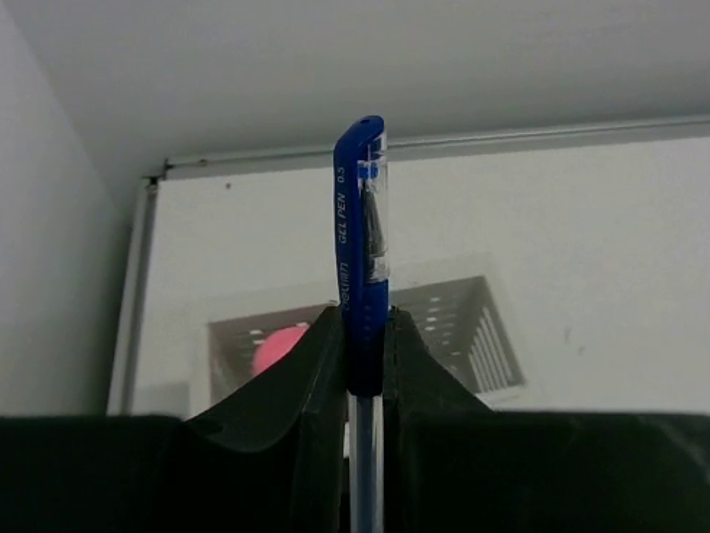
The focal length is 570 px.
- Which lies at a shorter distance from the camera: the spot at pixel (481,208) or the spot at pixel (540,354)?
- the spot at pixel (540,354)
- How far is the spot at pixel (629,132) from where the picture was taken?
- 627 millimetres
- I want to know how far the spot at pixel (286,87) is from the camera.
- 581 millimetres
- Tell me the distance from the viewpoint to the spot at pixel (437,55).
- 567 millimetres
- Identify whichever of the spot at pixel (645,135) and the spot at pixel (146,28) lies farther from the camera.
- the spot at pixel (645,135)
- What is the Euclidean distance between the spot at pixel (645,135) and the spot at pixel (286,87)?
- 405 millimetres
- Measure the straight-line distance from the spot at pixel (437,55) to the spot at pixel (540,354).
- 315 millimetres
